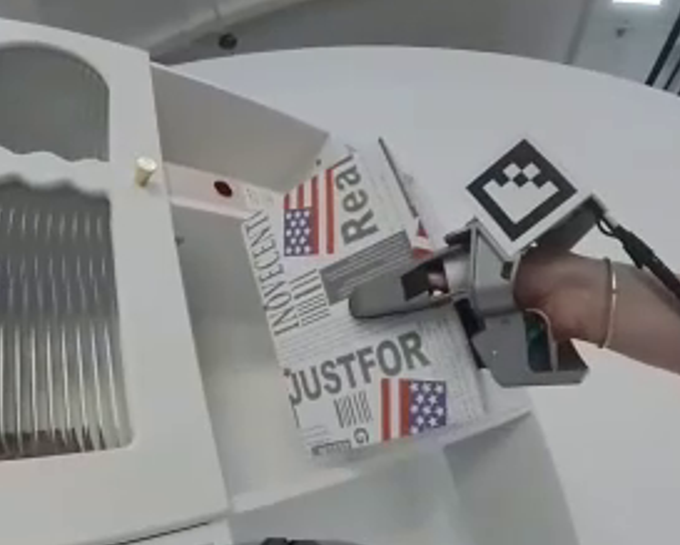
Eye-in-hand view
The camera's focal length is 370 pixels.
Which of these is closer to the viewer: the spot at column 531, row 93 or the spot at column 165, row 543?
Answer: The spot at column 165, row 543.
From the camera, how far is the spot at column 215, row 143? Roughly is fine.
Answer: 69 centimeters.
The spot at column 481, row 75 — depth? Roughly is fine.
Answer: 157 centimeters.
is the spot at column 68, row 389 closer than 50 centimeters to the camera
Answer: Yes.
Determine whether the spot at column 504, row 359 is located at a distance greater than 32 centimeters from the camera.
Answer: No.
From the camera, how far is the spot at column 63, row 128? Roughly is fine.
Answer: 34 centimeters.
